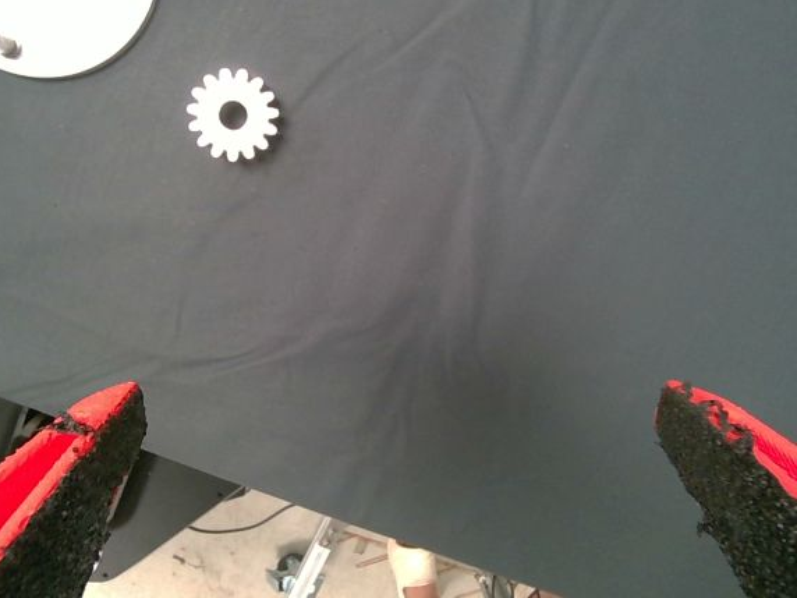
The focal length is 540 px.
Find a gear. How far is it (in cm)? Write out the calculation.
Pixel: (226, 96)
Edges: (233, 74), (233, 161)
Size in pixels = 161 − 74 = 87 px
Physical size ≈ 4.9 cm
Distance = focal length × physical size / size in pixels = 540 × 4.9 / 87 = 30.4 cm
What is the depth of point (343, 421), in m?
0.377
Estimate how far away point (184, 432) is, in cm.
37.0
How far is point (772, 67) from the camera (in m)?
0.354
